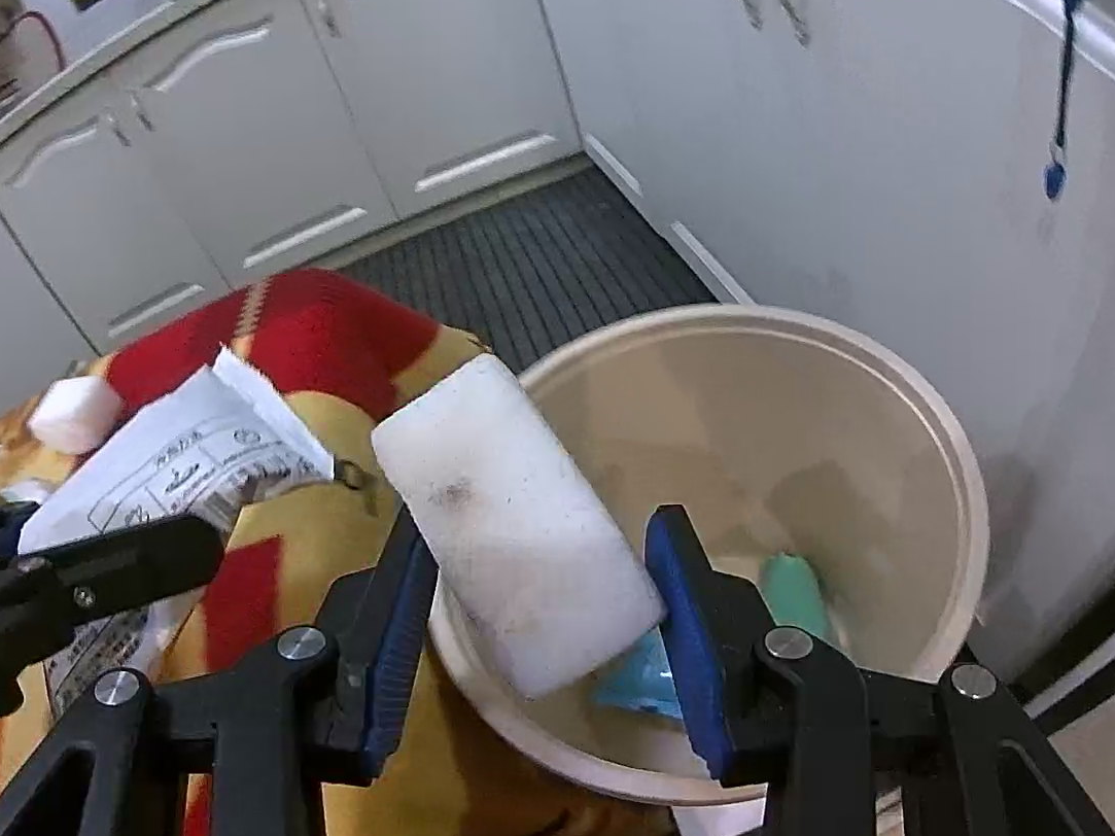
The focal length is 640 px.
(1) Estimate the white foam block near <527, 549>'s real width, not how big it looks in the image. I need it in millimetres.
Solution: 29 mm
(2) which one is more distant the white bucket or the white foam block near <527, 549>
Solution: The white bucket
